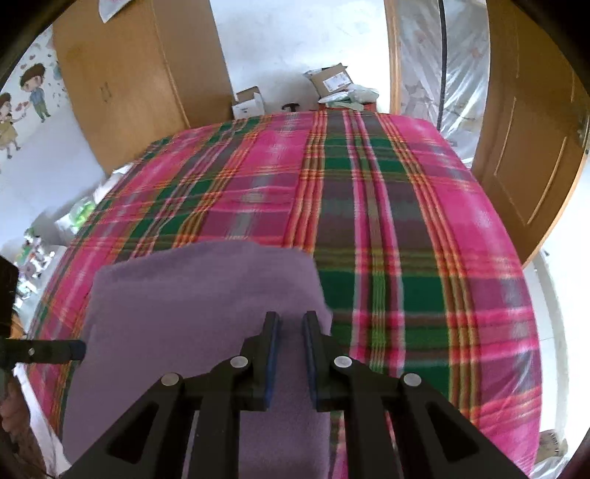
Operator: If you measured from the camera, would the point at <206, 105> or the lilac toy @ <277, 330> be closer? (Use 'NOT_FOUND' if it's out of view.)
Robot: NOT_FOUND
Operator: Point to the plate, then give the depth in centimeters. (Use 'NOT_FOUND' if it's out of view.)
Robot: NOT_FOUND
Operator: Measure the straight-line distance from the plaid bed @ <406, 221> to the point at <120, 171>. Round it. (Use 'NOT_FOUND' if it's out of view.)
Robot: about 76 cm
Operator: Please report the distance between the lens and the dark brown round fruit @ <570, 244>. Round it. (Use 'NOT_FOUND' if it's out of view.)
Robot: NOT_FOUND
